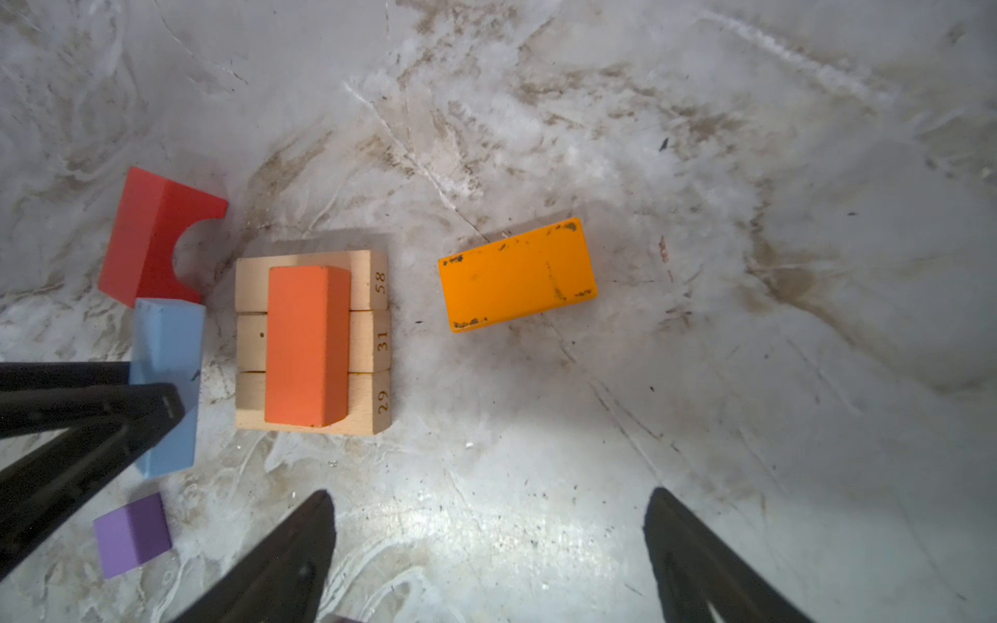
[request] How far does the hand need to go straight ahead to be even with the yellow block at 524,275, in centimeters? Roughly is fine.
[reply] roughly 6 cm
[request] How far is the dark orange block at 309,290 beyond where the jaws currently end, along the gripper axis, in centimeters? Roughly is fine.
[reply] roughly 7 cm
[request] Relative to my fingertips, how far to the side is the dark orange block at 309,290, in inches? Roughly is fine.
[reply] left: 3 in
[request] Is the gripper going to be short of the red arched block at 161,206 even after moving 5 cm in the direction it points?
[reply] yes
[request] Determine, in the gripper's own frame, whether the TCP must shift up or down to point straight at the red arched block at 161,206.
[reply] up
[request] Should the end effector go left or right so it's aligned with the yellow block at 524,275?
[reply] right
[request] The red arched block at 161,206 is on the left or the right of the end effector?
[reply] left
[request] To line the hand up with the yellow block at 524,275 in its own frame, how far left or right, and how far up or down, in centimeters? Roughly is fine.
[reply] right: 1 cm / up: 4 cm
